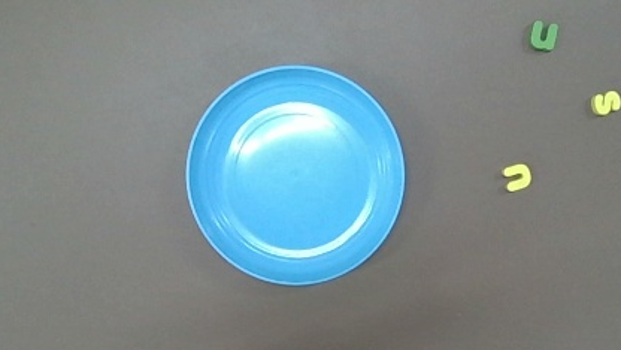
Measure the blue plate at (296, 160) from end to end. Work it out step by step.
Physical size ≈ 19.8 cm
Edge pixels: (295, 66), (295, 284)
Size in pixels = 284 − 66 = 218 px
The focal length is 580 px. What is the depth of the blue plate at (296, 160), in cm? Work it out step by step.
Depth = focal length × physical size / size in pixels = 580 × 19.8 / 218 = 52.7 cm
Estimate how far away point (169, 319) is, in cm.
56.4
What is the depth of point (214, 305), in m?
0.563
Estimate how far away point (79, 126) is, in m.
0.532
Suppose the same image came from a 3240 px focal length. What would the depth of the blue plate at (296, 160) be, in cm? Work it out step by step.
Depth = focal length × physical size / size in pixels = 3240 × 19.8 / 218 = 294.3 cm
